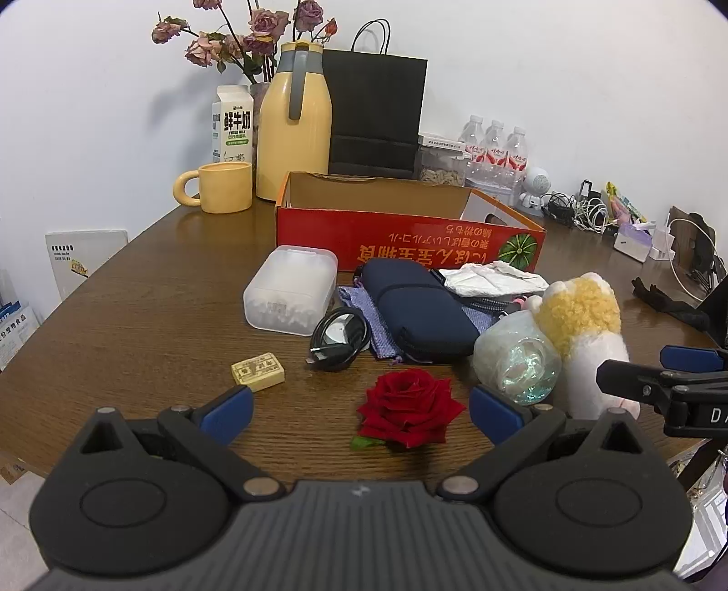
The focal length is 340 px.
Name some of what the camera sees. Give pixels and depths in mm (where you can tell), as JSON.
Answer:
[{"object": "yellow mug", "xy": [218, 186], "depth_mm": 496}, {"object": "black paper bag", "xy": [375, 113], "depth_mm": 649}, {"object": "coiled black cable", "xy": [339, 336]}, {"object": "yellow thermos jug", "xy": [293, 122], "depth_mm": 519}, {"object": "milk carton", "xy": [232, 124], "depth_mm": 584}, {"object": "red fabric rose", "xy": [408, 409], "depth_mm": 177}]

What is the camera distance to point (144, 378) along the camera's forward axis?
0.205 m

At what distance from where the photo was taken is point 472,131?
74.6 cm

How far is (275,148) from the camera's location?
546 millimetres

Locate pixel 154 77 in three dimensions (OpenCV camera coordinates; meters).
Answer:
(-0.554, -0.604, 0.631)

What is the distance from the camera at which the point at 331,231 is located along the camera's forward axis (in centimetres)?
34.0

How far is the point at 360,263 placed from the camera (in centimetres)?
36.6

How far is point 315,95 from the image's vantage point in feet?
1.697

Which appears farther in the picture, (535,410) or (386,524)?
(535,410)

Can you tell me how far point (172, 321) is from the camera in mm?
265

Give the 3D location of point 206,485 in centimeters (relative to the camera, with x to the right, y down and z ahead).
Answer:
(-3.1, 3.6, 5.5)

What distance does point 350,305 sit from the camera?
28.6 centimetres

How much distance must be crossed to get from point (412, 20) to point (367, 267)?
28.61 inches

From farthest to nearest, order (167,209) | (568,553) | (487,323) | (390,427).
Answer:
(167,209) > (487,323) > (390,427) > (568,553)

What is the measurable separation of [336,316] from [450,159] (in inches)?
22.71

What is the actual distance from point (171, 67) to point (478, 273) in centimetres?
90.1

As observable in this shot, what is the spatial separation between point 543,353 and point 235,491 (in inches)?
7.83

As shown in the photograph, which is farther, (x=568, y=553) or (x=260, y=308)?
(x=260, y=308)
